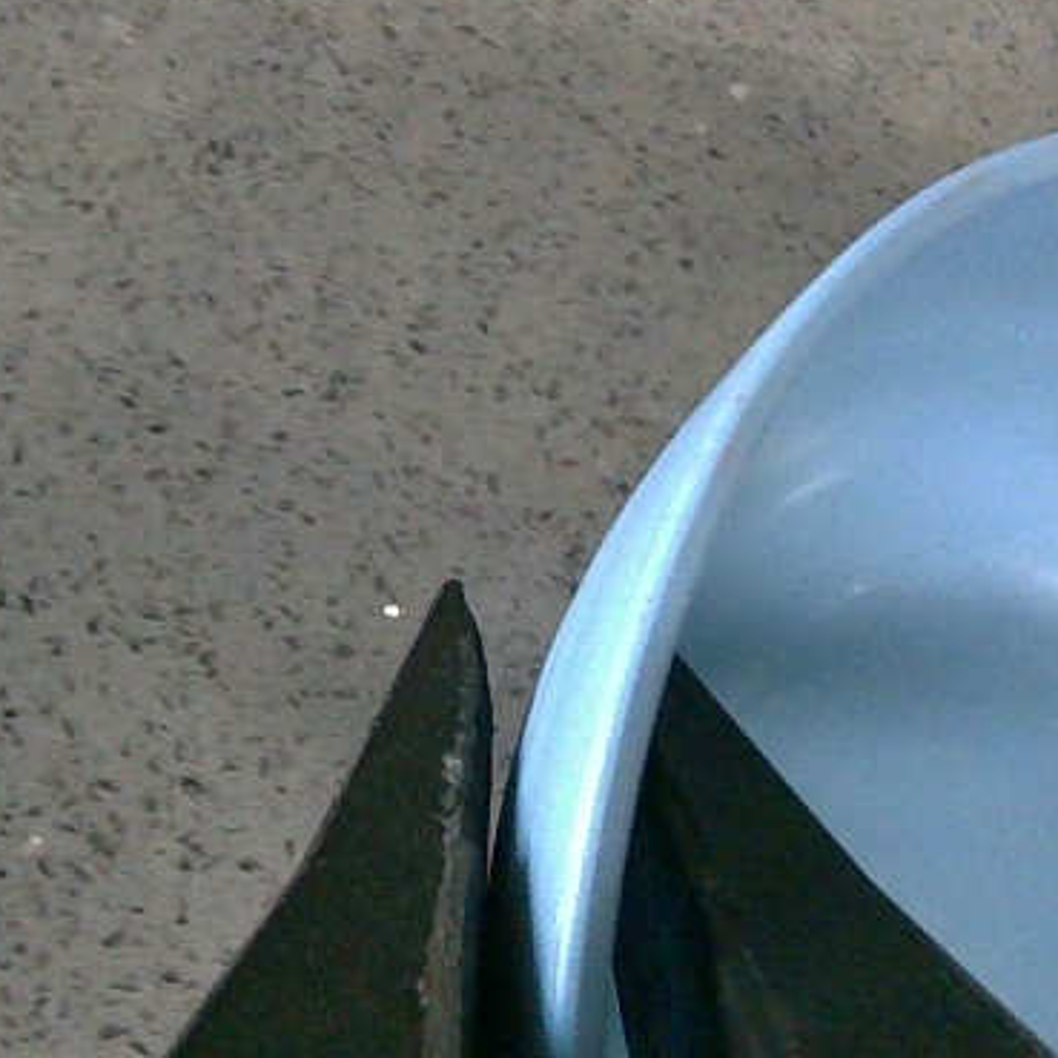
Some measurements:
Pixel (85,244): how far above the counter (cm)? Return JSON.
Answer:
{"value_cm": 0.0}
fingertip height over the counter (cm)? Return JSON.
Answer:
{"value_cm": 7.0}
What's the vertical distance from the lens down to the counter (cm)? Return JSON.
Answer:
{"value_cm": 17.2}
